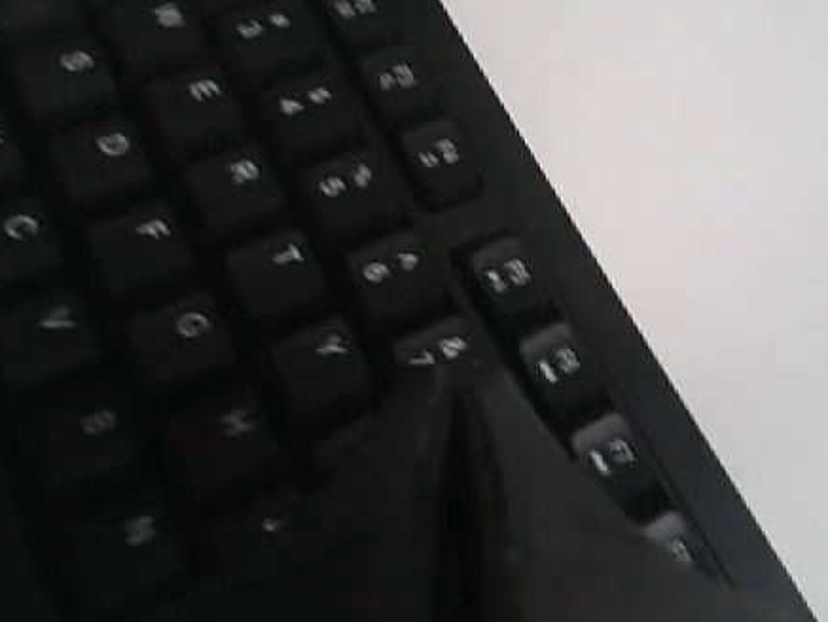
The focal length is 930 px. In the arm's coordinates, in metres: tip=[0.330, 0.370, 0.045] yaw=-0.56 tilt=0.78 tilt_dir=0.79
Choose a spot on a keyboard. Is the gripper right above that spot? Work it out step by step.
Keyboard: at (184, 171)
Going straight down, the gripper lands at: (399, 510)
Error right in the picture ≈ -0.041 m
Error up in the picture ≈ 0.058 m
Picture right, in the arm's axes = (cos(yaw), sin(yaw)) = (cos(-0.56), sin(-0.56)) = (0.847, -0.531)
Picture up, in the arm's axes = (-sin(yaw), cos(yaw)) = (0.531, 0.847)
Move = error right · picture right + error up · picture up = -0.041 · (0.847, -0.531) + 0.058 · (0.531, 0.847) = (-0.004, 0.071) m
Target = tip + move = (0.330, 0.370) + (-0.004, 0.071) = (0.326, 0.441) m
Length of the move = √((-0.004)² + 0.071²) = 0.071 m
Lined up (within 0.02 m)? 0.071 ≥ 0.02, so no
